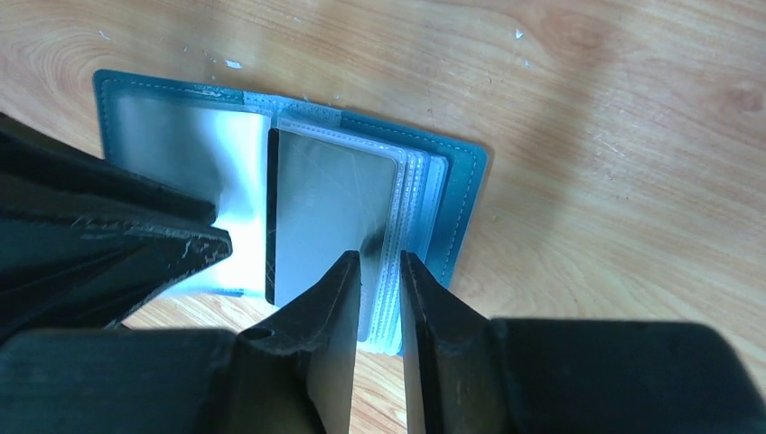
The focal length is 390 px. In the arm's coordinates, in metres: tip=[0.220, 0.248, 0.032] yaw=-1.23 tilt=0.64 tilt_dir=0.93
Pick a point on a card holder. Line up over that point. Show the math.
Card holder: pixel (325, 180)
Going straight down, the gripper lands at: (371, 254)
Error right in the image ≈ -0.018 m
Error up in the image ≈ 0.029 m
Image right, in the arm's axes = (cos(yaw), sin(yaw)) = (cos(-1.23), sin(-1.23)) = (0.334, -0.942)
Image up, in the arm's axes = (-sin(yaw), cos(yaw)) = (0.942, 0.334)
Move = error right × image right + error up × image up = -0.018 × (0.334, -0.942) + 0.029 × (0.942, 0.334) = (0.021, 0.027) m
Target = tip + move = (0.220, 0.248) + (0.021, 0.027) = (0.241, 0.275) m
Distance to move = √(0.021² + 0.027²) = 0.034 m
Lined up already (within 0.02 m)? 0.034 ≥ 0.02, so no
